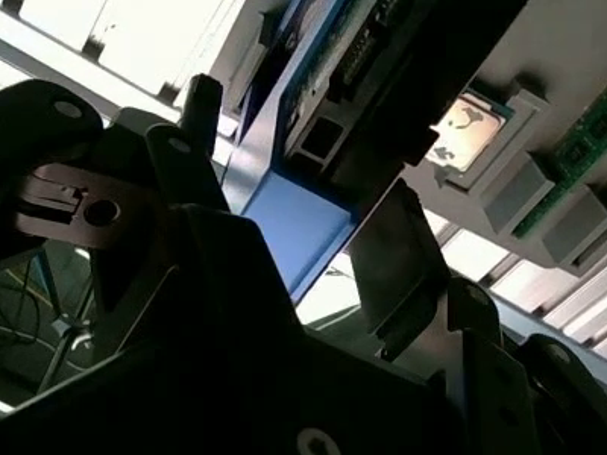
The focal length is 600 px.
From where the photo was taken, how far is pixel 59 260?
1.380 metres

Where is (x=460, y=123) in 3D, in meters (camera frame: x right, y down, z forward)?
(0.068, -0.046, 0.267)

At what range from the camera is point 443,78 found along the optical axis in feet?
0.367

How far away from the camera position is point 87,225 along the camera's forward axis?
103mm

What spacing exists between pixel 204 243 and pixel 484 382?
4.6cm

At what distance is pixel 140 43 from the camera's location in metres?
0.264

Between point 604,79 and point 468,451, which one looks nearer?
point 468,451

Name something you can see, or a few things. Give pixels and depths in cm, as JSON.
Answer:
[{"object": "disk", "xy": [367, 37], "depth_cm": 11.0}]

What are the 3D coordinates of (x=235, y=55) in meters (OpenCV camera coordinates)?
(-0.030, -0.076, 0.259)

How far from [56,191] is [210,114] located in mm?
44

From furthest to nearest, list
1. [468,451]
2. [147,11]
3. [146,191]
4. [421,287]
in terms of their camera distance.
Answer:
[147,11] → [421,287] → [146,191] → [468,451]

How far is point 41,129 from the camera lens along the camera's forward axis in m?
0.092

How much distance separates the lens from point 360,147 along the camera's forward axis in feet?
0.394

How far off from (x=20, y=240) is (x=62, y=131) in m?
0.021

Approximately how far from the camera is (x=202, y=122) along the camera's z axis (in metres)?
0.128

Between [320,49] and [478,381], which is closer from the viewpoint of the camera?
[478,381]

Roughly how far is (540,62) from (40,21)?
221 mm

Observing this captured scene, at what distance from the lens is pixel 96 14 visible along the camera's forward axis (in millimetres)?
256
